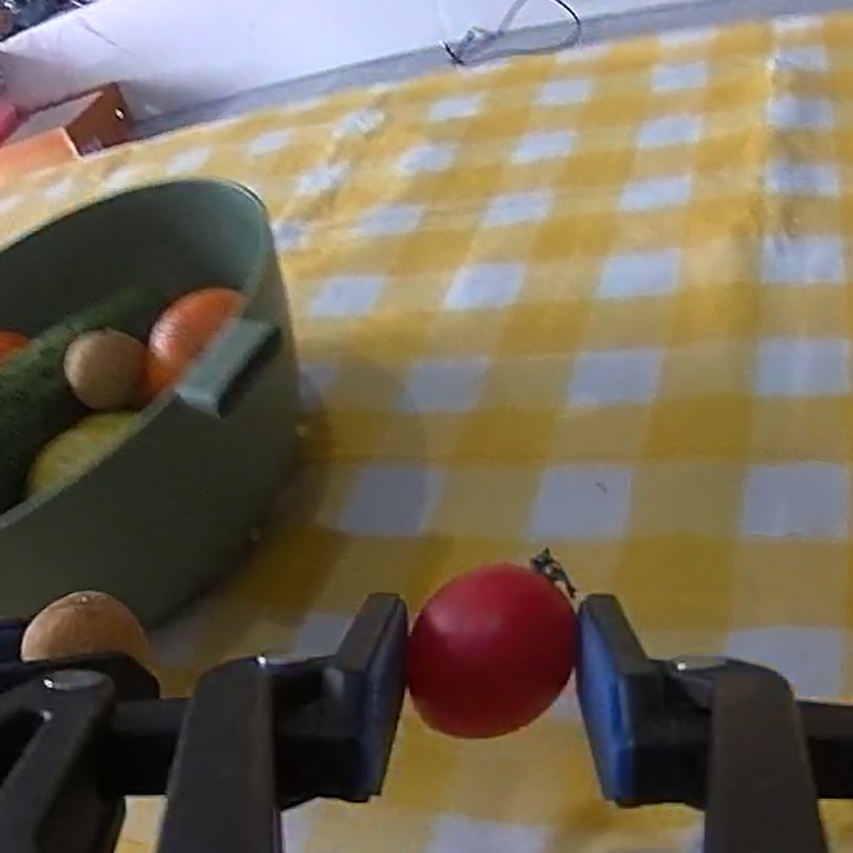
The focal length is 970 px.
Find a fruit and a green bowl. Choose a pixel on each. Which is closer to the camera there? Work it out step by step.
Fruit: pixel (491, 645), depth: about 13.5 cm
Green bowl: pixel (154, 523), depth: about 25.5 cm
Depths: 13.5 < 25.5
Answer: fruit
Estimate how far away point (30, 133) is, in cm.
193.9
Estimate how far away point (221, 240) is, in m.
0.35
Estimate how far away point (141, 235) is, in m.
0.37
